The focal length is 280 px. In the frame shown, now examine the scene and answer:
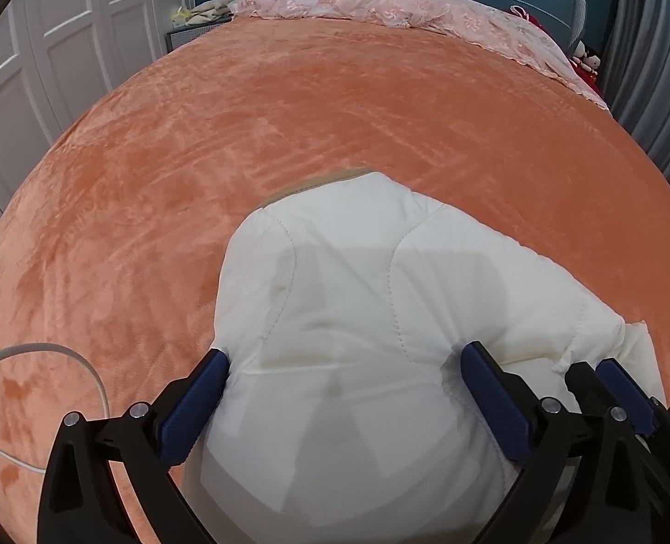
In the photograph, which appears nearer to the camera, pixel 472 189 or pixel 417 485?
pixel 417 485

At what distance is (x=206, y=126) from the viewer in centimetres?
26.4

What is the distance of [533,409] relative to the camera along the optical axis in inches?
2.43

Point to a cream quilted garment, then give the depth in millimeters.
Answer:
[355,316], 116 millimeters

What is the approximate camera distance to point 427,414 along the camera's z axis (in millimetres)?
97

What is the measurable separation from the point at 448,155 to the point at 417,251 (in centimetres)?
19.0

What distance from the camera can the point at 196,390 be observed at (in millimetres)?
84

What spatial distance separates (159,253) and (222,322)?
9.5 cm

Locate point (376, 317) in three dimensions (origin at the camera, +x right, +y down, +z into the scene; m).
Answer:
(0.017, 0.019, 0.117)

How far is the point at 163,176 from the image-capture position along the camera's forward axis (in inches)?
8.53

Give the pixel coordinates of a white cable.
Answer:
(42, 347)

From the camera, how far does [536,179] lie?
0.257m

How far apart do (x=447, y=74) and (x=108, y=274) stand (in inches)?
23.63

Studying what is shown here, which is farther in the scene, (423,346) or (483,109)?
(483,109)

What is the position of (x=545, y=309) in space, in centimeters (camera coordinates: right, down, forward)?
(10.7, 2.0, 11.5)

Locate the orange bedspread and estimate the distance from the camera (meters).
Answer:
(296,118), 0.278 meters

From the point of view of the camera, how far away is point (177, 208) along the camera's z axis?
19.6 centimetres

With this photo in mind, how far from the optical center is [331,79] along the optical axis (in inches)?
13.89

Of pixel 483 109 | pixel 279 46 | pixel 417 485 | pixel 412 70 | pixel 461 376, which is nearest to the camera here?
pixel 417 485

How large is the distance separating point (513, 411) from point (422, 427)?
1.54 inches
